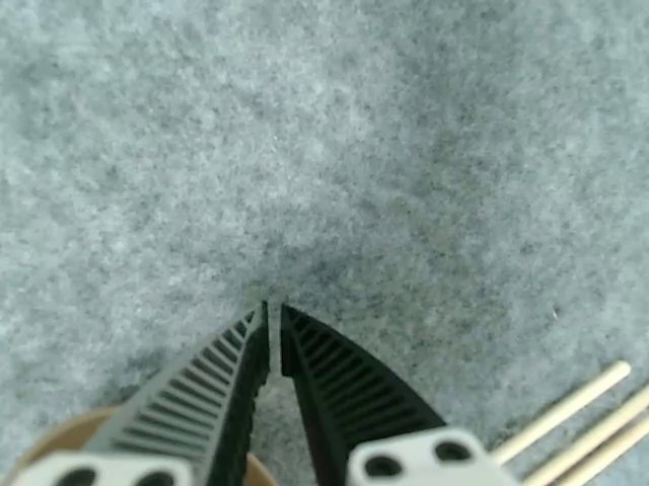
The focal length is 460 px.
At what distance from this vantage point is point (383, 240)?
0.145 metres

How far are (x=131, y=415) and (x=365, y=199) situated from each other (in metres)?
0.086

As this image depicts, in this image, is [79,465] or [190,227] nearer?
[79,465]

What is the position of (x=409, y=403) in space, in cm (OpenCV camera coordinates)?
(1.8, 3.1, 8.6)

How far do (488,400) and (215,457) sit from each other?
0.118 m

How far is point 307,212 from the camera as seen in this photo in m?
0.138

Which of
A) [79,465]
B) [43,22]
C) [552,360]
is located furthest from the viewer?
[552,360]

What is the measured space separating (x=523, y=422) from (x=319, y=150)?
0.125 meters

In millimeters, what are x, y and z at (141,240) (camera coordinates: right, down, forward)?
(-50, 1, 133)

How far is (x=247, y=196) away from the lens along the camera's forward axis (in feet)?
0.441

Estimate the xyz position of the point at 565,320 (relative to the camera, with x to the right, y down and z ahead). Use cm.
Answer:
(8.8, 2.9, 16.2)

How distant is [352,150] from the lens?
0.135m

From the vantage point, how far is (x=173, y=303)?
0.140 meters

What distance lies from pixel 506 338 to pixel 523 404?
2.8cm

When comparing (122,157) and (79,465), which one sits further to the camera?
(122,157)

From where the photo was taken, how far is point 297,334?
11.5 centimetres

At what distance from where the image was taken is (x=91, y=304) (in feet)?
0.448

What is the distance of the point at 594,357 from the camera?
6.61 inches

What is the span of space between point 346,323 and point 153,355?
0.201ft

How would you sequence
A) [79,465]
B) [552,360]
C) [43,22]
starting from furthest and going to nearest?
[552,360] > [43,22] > [79,465]

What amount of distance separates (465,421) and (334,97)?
122 mm

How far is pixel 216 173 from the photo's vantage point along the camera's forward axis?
13.1 centimetres
